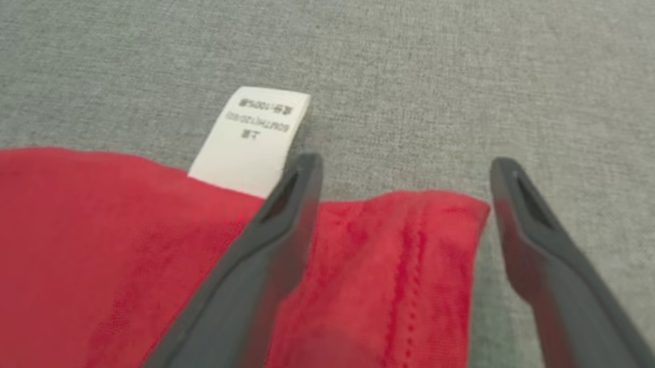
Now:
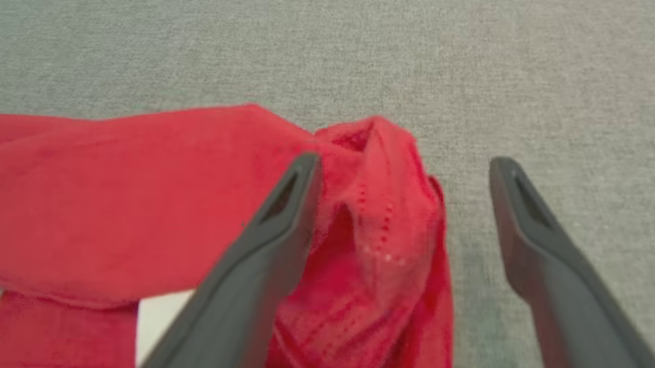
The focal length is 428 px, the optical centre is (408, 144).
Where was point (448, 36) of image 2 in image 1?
[432, 172]
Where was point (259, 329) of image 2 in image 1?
on the gripper
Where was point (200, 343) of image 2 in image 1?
on the gripper
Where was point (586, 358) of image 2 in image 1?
on the gripper
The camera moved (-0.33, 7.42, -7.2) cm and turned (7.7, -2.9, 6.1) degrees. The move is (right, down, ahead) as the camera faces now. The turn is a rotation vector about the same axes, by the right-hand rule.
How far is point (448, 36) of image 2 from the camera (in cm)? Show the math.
Same point in image 1: (432, 172)
Lens distortion: small
Corrected for the turn = (432, 172) rotated by (-7.7, 2.9, -6.1) degrees = (460, 227)
Shift in y = 227 − 36 = 191 px
Pixels from centre = 227 − 144 = 83 px
Depth = (focal length × move down − pixels from centre × move ahead) ÷ shift = (428 × 7.42 − 83 × (-7.2)) ÷ 191 = (3175.76 − (-597.6)) ÷ 191 = 3773.36 ÷ 191 = 19.8 cm
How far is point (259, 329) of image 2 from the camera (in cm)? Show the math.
Same point in image 1: it moves with the camera, so can't triangulate
Depth by eye ≈ 6.9 cm
